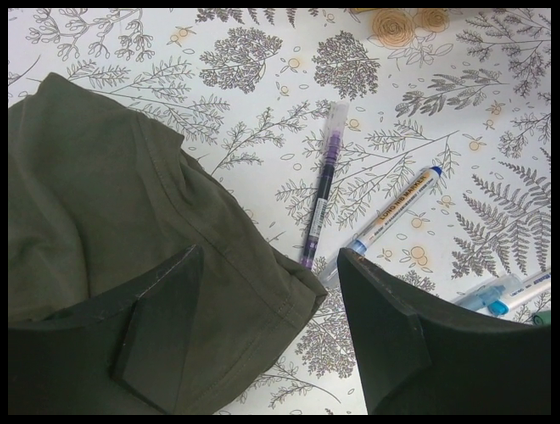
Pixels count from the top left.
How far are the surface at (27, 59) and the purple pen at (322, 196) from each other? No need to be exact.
0.26m

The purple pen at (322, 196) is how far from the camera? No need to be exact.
0.26m

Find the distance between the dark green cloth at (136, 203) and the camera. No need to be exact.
0.22m

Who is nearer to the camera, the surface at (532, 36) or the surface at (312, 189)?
the surface at (312, 189)

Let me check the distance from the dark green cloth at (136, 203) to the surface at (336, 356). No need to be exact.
0.18m

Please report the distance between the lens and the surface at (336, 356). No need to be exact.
0.25m

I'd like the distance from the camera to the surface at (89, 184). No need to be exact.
0.22m

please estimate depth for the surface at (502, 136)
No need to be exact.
0.29m

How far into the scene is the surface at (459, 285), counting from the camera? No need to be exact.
0.27m

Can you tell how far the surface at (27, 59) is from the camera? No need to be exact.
0.26m

